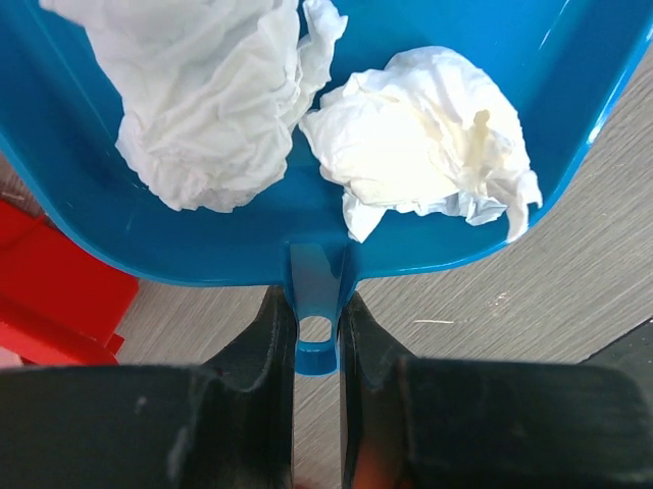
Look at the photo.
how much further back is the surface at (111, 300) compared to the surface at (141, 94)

Roughly 13 centimetres.

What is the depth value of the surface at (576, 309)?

Roughly 24 centimetres.

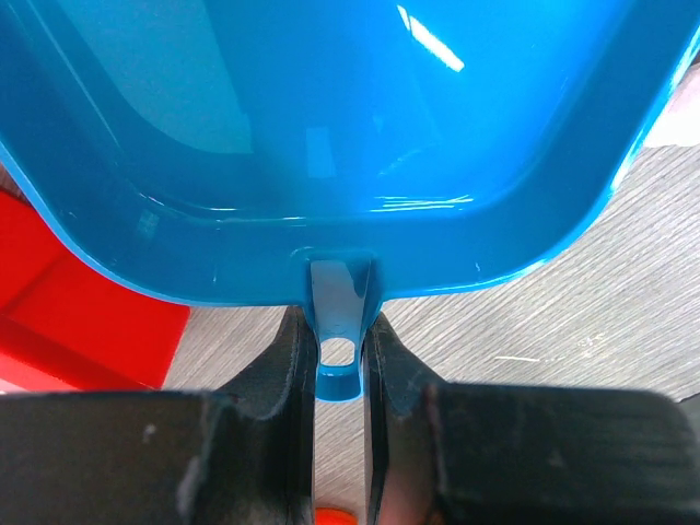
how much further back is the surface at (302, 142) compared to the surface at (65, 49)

Roughly 2 centimetres.

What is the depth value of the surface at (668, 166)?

Roughly 17 centimetres.

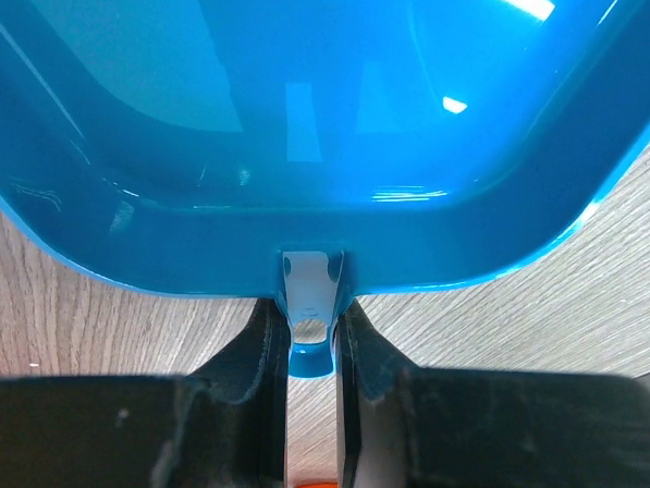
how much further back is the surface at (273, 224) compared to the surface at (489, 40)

Roughly 3 centimetres.

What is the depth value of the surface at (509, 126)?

Roughly 10 centimetres.

